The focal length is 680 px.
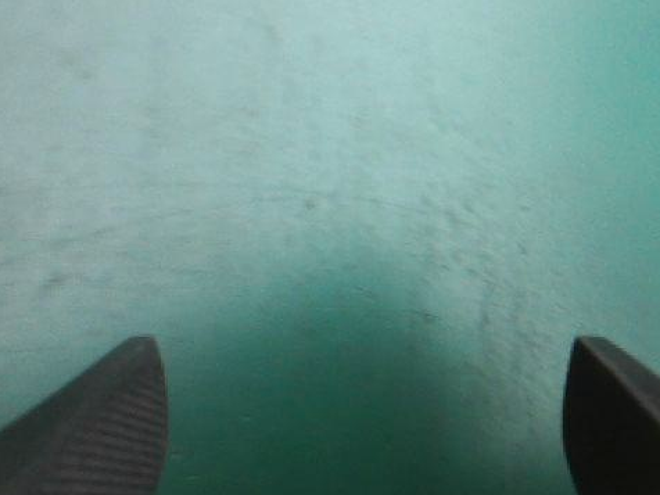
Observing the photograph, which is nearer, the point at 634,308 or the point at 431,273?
the point at 431,273

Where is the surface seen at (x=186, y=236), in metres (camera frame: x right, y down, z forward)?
(-0.058, -0.005, 0.283)

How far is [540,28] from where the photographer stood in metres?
0.45

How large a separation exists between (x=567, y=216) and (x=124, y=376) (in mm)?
376

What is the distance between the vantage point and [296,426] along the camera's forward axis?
29.6 cm

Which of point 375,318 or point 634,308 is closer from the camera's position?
point 375,318

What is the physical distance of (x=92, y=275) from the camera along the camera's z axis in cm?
26.0

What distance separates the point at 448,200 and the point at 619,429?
28.1 cm

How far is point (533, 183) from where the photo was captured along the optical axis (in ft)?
1.37

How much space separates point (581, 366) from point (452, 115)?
29.3cm

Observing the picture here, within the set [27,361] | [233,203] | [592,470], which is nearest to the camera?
[592,470]

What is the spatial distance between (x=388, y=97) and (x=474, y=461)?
19.2 centimetres

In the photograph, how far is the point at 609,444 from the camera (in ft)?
0.33

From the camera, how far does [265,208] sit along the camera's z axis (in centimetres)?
30.7

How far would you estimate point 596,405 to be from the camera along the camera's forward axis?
105 mm

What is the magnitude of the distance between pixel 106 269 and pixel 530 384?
9.39 inches

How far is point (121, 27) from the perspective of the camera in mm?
283

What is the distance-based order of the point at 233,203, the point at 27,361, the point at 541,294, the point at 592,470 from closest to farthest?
1. the point at 592,470
2. the point at 27,361
3. the point at 233,203
4. the point at 541,294

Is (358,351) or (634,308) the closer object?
(358,351)

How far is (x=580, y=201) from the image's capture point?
0.44m

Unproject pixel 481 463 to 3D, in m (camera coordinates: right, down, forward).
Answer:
(0.077, 0.109, 0.351)

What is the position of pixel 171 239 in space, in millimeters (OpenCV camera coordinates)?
(-63, -4, 280)

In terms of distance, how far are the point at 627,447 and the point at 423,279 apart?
0.26 m
